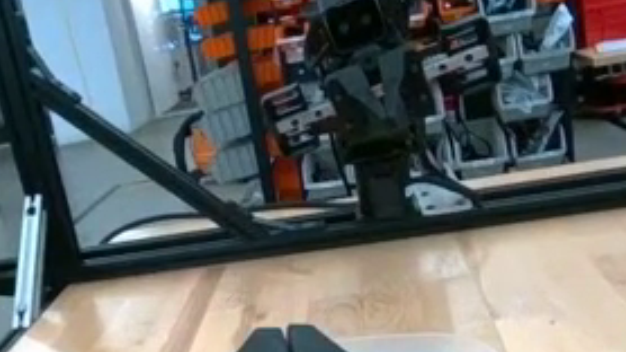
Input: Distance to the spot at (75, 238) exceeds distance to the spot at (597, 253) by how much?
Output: 5.8 inches.
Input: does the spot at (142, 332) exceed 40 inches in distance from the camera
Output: No.
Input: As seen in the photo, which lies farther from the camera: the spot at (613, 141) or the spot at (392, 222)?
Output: The spot at (613, 141).
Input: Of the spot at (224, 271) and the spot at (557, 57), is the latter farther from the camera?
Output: Yes.
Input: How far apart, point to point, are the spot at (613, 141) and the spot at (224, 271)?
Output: 119.1 inches.
